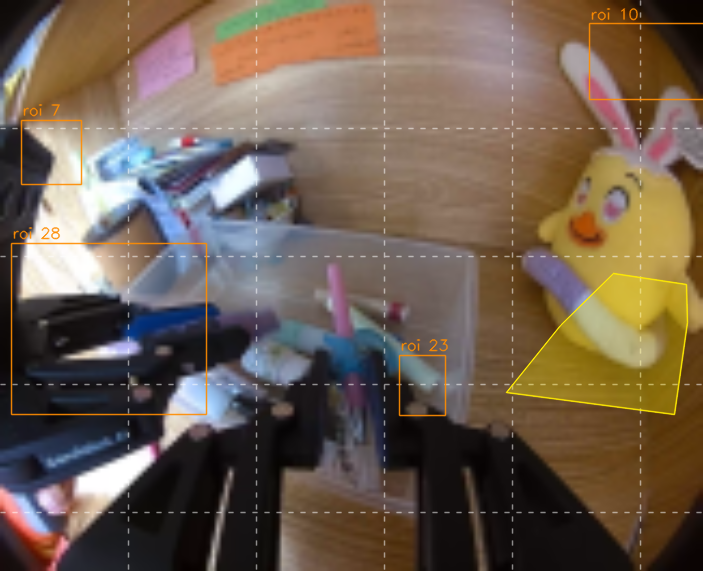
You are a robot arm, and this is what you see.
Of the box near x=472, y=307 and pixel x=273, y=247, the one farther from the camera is pixel x=273, y=247.
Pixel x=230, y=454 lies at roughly 6.5 cm from the camera.
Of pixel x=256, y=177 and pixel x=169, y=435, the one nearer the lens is pixel x=169, y=435.
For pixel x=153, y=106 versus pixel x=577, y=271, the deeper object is pixel x=153, y=106.
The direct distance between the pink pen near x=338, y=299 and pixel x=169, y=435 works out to 17.9 cm.
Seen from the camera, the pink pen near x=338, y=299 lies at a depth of 14.8 cm.
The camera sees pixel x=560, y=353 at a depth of 18.0 cm.
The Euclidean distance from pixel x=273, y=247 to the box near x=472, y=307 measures 17.8 cm.
